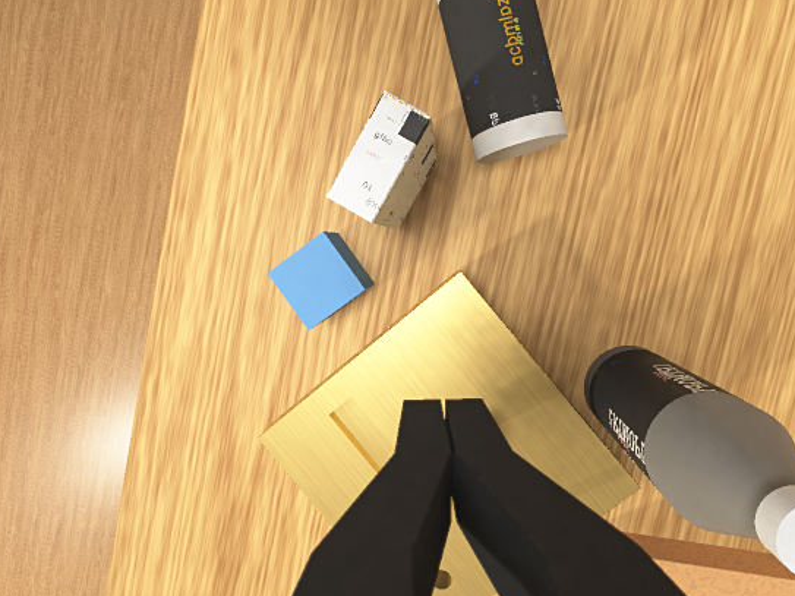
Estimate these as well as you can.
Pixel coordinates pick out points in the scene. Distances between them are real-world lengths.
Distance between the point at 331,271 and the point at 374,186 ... 4.3 inches
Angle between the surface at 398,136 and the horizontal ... 0 degrees
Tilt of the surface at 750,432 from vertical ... 26 degrees
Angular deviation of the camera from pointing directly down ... 8 degrees
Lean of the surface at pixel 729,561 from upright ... 0 degrees
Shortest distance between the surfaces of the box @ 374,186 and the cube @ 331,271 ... 1.1 inches
